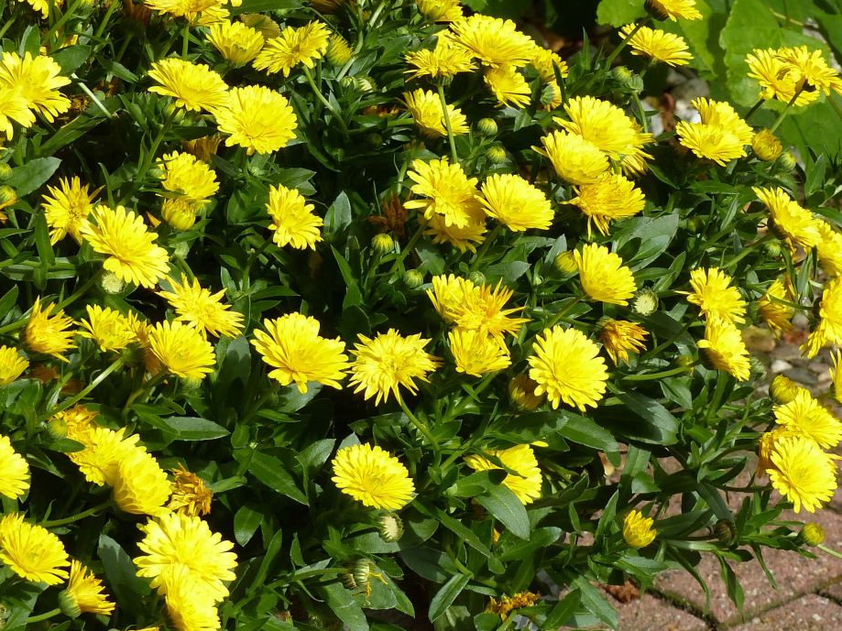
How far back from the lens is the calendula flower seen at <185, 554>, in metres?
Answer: That's 1.01 metres.
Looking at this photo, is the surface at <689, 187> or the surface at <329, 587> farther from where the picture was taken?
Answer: The surface at <689, 187>, by depth.
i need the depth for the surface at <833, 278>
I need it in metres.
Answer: Maybe 1.25 metres.
